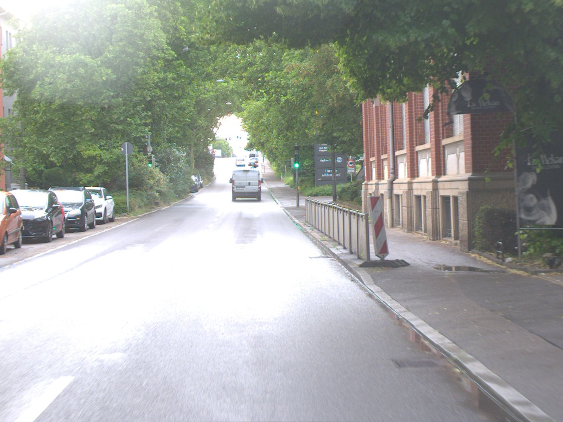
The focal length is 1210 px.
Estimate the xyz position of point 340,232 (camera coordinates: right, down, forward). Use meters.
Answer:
(1.55, 0.56, 31.65)

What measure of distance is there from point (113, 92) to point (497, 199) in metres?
31.6

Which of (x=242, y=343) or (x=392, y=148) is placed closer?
(x=242, y=343)

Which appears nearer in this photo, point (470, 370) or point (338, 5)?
point (470, 370)

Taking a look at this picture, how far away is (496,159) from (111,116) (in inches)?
1324

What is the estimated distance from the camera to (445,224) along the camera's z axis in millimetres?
27619

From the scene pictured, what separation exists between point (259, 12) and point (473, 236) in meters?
6.94

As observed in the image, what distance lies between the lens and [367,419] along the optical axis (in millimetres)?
8158

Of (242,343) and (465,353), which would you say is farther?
(242,343)

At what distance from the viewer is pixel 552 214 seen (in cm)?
1914

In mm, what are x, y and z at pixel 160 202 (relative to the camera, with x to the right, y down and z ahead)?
(-6425, -465, 64129)

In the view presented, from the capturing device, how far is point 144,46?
52.5 metres

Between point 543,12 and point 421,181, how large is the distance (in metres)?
16.4

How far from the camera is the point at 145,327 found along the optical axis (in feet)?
43.9

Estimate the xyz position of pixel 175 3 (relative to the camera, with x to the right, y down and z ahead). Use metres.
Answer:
(-4.97, -9.67, 56.52)

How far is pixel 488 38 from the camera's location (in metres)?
18.9

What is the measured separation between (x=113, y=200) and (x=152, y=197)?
1087 cm

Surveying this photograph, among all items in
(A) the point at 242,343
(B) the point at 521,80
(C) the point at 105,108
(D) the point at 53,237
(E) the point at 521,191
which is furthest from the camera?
(C) the point at 105,108

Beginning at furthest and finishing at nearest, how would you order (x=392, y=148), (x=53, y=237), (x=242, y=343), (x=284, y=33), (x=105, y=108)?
1. (x=105, y=108)
2. (x=392, y=148)
3. (x=53, y=237)
4. (x=284, y=33)
5. (x=242, y=343)

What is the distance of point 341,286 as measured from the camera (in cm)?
1896

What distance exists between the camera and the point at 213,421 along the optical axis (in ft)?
27.0

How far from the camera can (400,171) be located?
3682 cm

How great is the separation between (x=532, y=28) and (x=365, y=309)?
16.1 feet
